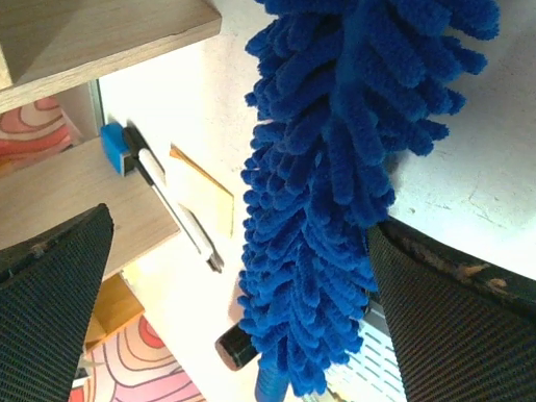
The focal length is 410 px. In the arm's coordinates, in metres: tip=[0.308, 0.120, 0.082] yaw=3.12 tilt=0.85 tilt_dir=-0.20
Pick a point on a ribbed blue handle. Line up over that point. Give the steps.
Ribbed blue handle: pixel (276, 387)
Spot straight below the gripper: (279, 192)
Error right in the picture ≈ 0.011 m
Error up in the picture ≈ -0.185 m
Picture right, in the arm's axes = (cos(yaw), sin(yaw)) = (cos(3.12), sin(3.12)) = (-1.000, 0.022)
Picture up, in the arm's axes = (-sin(yaw), cos(yaw)) = (-0.022, -1.000)
Move = error right · picture right + error up · picture up = 0.011 · (-1.000, 0.022) + (-0.185) · (-0.022, -1.000) = (-0.007, 0.185) m
New position = tip + move = (0.308, 0.120) + (-0.007, 0.185) = (0.301, 0.305) m
Distance to move = √((-0.007)² + 0.185²) = 0.185 m
Lined up before moving (within 0.02 m)? 0.185 ≥ 0.02, so no
